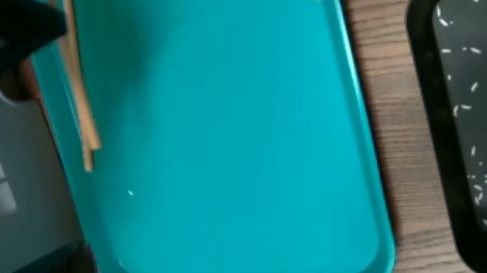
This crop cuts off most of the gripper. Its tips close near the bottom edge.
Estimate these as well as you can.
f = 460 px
<question>Which way, and how far, should the hand shift sideways to be centered on the chopstick at (69,58) (centimeters)? No need to be exact. Use signs: + is right.</question>
<answer>-22</answer>
<question>How far away does the teal tray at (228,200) sit from the point where this was shot (centimeters)? No need to be exact.</question>
<answer>38</answer>
<question>Would moving the gripper 10 cm in its pointing direction leave it still before the chopstick at (69,58)?</question>
<answer>Yes</answer>
<question>Would a move to the left bring the gripper in line with the teal tray?</question>
<answer>Yes</answer>
